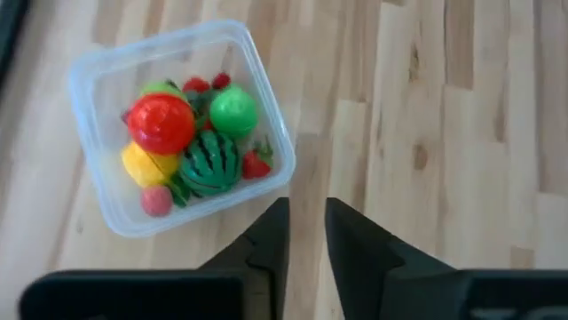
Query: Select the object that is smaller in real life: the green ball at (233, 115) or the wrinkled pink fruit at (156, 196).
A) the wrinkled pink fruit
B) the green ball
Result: A
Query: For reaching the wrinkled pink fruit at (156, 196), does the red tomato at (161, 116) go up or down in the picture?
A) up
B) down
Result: B
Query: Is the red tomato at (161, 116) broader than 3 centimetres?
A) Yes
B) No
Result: A
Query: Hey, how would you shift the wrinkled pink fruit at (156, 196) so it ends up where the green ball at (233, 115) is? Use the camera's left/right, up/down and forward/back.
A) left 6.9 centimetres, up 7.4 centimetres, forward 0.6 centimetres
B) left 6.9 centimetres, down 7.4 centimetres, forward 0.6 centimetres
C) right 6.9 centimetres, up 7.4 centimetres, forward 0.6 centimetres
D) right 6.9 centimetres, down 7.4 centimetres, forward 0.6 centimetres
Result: C
